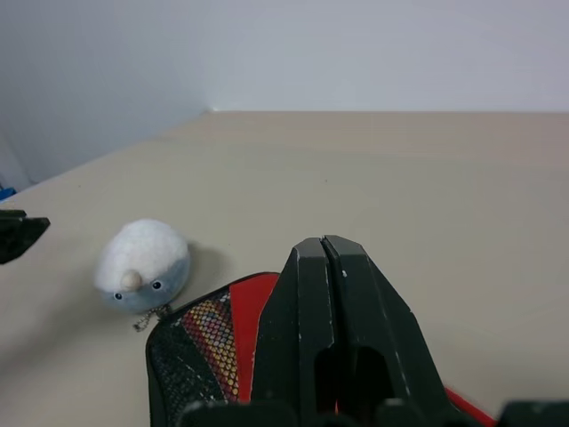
Prompt: Nearer to camera: point (x=330, y=270), or point (x=53, y=310)?
Response: point (x=330, y=270)

Prompt: Give me the depth of point (x=260, y=334). Give it in mm. Leave out the unit.
Response: 63

Prompt: Work out which of point (x=190, y=394) and point (x=33, y=326) is closer to the camera.
Response: point (x=190, y=394)

Prompt: Give the depth of point (x=224, y=379) relative to the camera. Give it in mm. Leave out the unit.
Response: 187

Prompt: From this vantage point, how far off is point (x=263, y=348) (mm)? Leave out the unit.
Response: 61

Prompt: Tell me how far it is between point (x=190, y=394) and point (x=260, y=334). Give it in mm. Leave out the unit.
Response: 149

